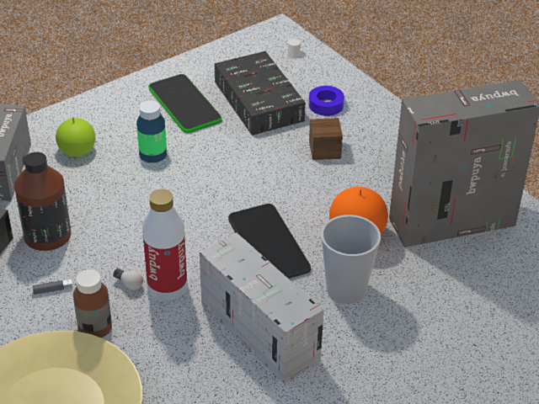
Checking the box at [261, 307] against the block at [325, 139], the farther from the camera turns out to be the block.
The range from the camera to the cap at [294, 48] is 1.9 meters.
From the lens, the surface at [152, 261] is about 1.5 meters away.
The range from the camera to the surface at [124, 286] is 1.5 meters.
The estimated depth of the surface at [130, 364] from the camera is 1.4 meters.
